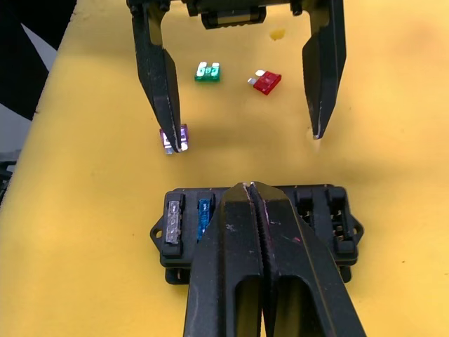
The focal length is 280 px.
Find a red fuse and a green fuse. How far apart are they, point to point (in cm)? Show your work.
Red fuse: pixel (266, 82), depth ≈ 19.6 cm
Green fuse: pixel (208, 71), depth ≈ 20.3 cm
Gap in the image plane ≈ 4.4 cm
Depth gap = 20.3 - 19.6 = 0.7 cm
Straight-line distance = √(gap in the image plane² + depth gap²) = √(4.4² + 0.7²) = 4.5 cm
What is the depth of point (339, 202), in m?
0.14
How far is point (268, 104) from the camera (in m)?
0.19
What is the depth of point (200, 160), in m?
0.18
